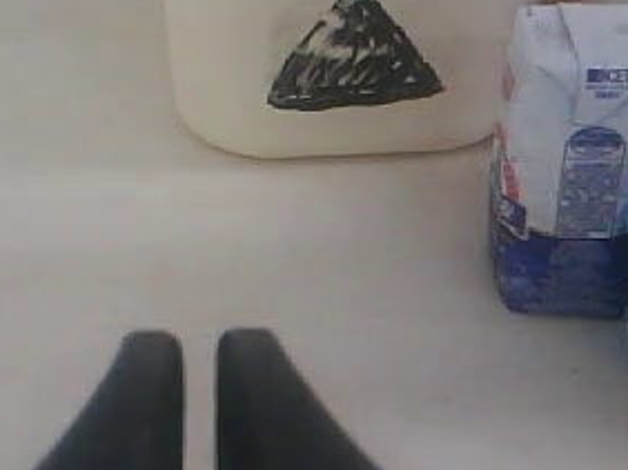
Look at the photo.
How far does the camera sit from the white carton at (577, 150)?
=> 35.2 centimeters
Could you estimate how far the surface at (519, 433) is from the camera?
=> 36.5 centimeters
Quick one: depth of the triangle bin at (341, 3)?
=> 43.2 centimeters
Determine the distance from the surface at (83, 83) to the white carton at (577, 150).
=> 28.3 centimeters
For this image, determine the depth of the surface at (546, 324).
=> 40.7 centimeters
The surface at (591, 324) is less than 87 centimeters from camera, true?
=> yes
